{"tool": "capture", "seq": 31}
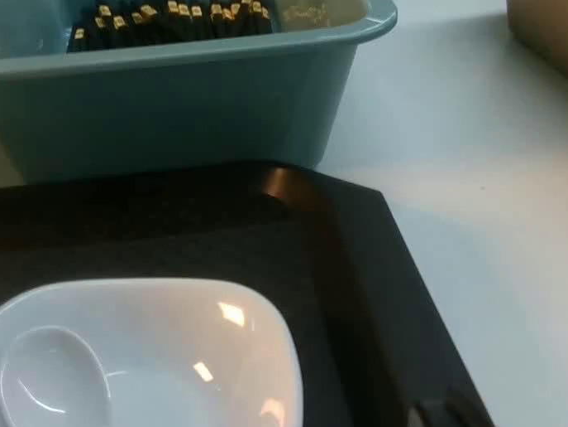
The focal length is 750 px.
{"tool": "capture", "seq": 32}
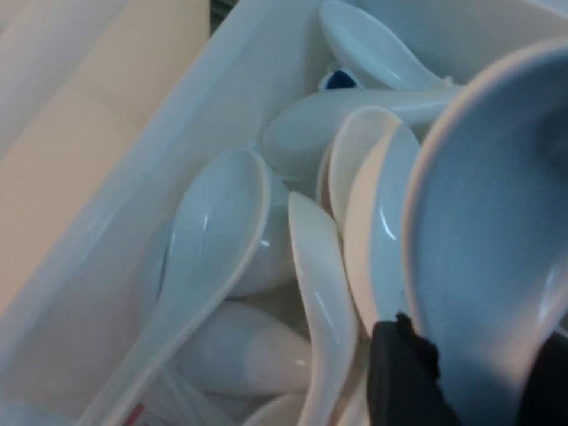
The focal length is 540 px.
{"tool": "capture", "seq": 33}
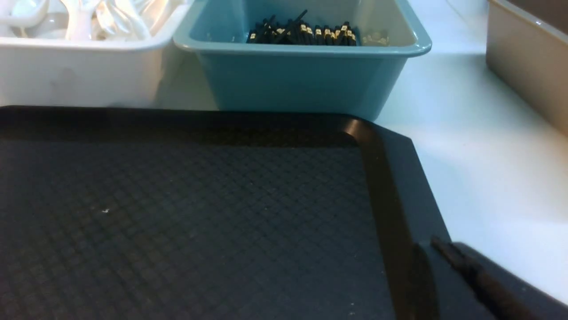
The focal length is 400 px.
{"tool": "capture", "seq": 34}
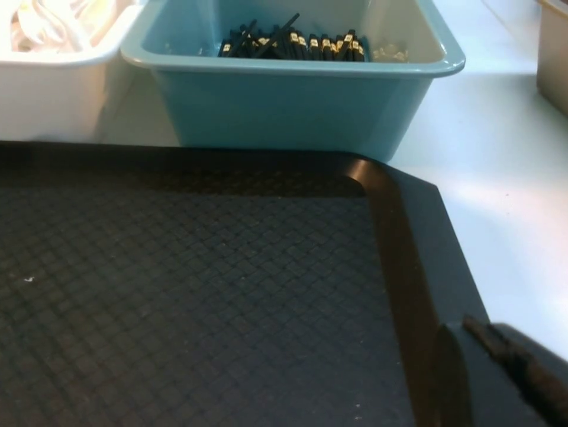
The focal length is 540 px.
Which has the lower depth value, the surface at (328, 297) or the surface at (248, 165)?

The surface at (328, 297).

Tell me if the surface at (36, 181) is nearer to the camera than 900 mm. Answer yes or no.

Yes.

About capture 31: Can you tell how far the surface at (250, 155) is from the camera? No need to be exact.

412 mm.

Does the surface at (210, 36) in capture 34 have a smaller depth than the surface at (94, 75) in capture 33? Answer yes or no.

No.

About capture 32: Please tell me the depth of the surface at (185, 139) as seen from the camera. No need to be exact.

227 mm.

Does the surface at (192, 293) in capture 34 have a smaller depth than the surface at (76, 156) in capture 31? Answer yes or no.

Yes.

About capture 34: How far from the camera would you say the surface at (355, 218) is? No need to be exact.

352 mm.

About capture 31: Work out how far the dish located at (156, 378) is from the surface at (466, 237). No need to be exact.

176 mm.

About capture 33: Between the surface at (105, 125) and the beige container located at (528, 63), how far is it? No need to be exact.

443 mm.

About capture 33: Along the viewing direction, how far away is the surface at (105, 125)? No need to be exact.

392 mm.

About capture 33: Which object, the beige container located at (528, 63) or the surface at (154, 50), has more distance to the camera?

The beige container located at (528, 63).

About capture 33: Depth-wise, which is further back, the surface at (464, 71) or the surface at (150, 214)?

The surface at (464, 71).

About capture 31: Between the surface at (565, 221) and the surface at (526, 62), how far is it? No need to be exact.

181 mm.

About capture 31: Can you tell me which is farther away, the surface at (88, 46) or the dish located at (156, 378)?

The surface at (88, 46).

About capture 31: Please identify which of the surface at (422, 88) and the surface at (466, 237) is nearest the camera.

The surface at (466, 237).

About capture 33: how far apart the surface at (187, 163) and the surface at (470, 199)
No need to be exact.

242 mm.

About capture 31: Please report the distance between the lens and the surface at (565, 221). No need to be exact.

387 mm.

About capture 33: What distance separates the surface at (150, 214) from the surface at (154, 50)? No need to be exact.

149 mm.

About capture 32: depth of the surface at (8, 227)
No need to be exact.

310 mm.

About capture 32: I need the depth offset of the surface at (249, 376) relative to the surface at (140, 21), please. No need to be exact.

-148 mm.

